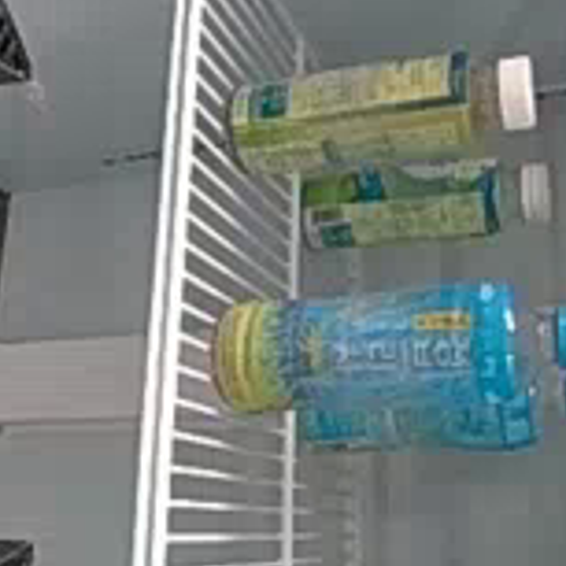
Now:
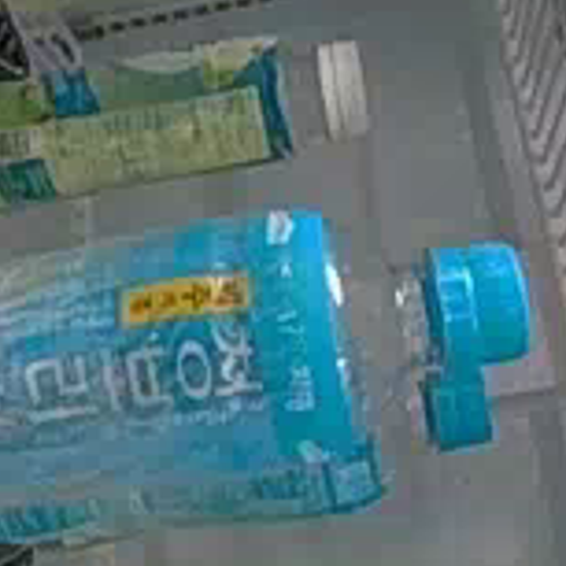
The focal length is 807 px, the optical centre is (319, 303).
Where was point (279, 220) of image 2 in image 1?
[487, 288]
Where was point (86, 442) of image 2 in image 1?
[391, 381]
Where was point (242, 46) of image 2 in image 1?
[474, 165]
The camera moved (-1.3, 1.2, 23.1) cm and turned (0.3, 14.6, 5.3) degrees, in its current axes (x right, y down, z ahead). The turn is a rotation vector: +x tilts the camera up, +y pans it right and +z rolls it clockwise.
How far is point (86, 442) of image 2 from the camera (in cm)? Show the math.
In image 1: (391, 381)
Lens distortion: small
With the camera's turn undone = (391, 381) rotated by (-0.3, -14.6, -5.3) degrees = (191, 389)
Parallax in x = 191 - 86 = 105 px
Pixels from centre = 191 - 319 = -128 px
Depth = (focal length × move right - pixels from centre × move ahead) / parallax = (807 × (-1.3) - (-128) × 23.1) / 105 = (-1049.1 - (-2956.8)) / 105 = 1907.7 / 105 = 18.2 cm
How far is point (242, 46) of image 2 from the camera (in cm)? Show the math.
In image 1: (474, 165)
Lens distortion: small
With the camera's turn undone = (474, 165) rotated by (-0.3, -14.6, -5.3) degrees = (254, 167)
Parallax in y = 167 - 46 = 121 px
Pixels from centre = 167 - 303 = -136 px
Depth = (focal length × move down - pixels from centre × move ahead) / parallax = (807 × 1.2 - (-136) × 23.1) / 121 = (968.4 - (-3141.6)) / 121 = 4110 / 121 = 34.0 cm
